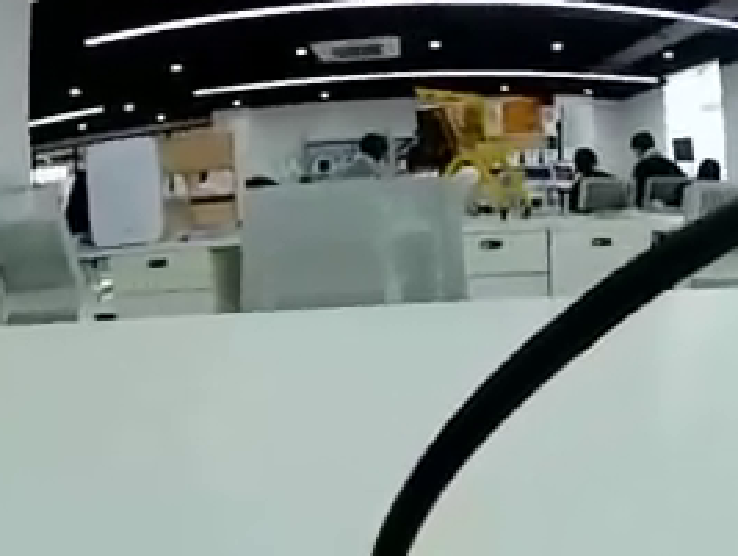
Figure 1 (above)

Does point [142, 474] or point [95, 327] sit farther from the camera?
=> Point [95, 327] is the farther one.
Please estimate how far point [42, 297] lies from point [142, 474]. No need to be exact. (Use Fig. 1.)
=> It comes to 220 cm.
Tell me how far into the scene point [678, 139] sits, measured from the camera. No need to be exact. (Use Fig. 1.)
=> That's 535 cm.
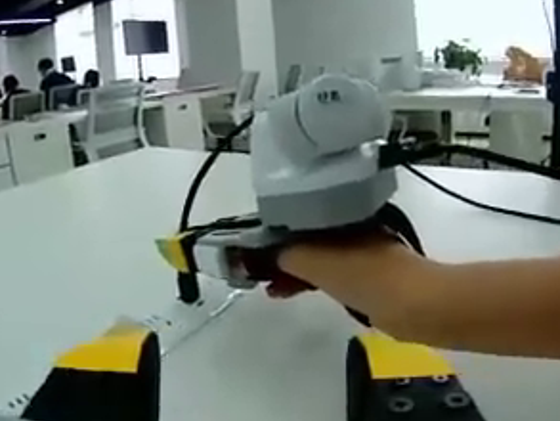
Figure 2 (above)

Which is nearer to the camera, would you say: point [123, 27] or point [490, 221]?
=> Point [490, 221], by the look of it.
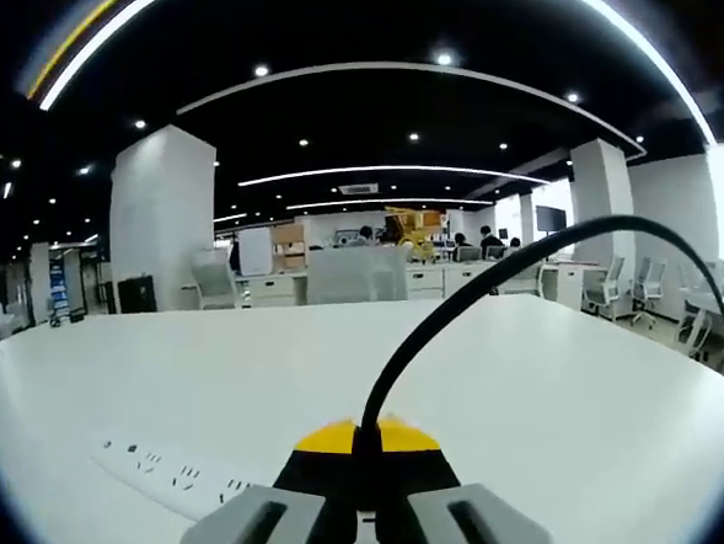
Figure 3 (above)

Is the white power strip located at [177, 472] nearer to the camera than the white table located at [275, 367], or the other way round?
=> The white power strip is in front.
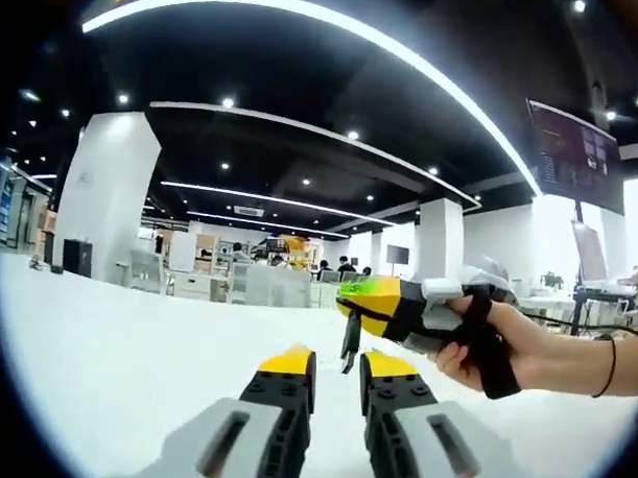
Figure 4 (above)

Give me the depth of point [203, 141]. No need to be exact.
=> I'd estimate 320 cm.
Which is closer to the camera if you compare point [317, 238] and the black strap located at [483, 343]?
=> The black strap located at [483, 343] is closer.
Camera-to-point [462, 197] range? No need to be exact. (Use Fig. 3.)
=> 545 cm or so.
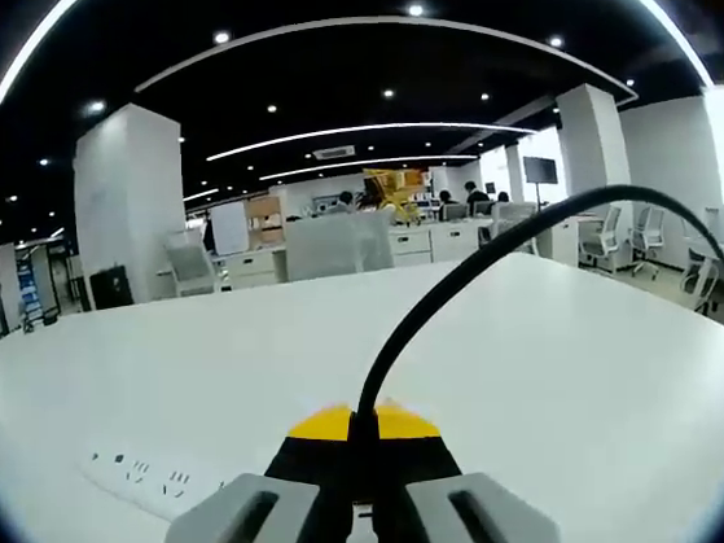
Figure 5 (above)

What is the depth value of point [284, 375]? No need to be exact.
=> Estimated at 26 cm.
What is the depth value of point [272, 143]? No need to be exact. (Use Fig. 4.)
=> Roughly 332 cm from the viewpoint.
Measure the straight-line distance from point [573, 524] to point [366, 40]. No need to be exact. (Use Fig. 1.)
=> 535 cm
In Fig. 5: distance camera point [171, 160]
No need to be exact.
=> Close to 242 cm.
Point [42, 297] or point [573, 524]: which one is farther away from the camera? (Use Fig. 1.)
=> Point [42, 297] is further away.
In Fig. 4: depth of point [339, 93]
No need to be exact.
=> 225 cm.
